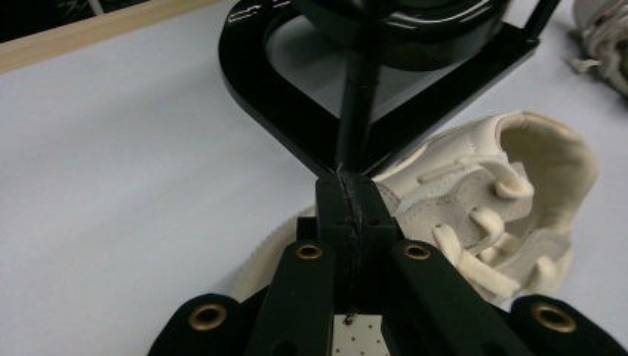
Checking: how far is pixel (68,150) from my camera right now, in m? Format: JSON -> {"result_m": 0.219}
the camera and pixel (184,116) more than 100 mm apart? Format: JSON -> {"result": true}
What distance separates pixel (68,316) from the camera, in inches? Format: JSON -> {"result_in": 6.3}
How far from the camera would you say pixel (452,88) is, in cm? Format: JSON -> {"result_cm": 26.0}
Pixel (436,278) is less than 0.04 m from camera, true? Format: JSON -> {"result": false}
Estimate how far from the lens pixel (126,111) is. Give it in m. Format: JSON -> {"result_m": 0.243}
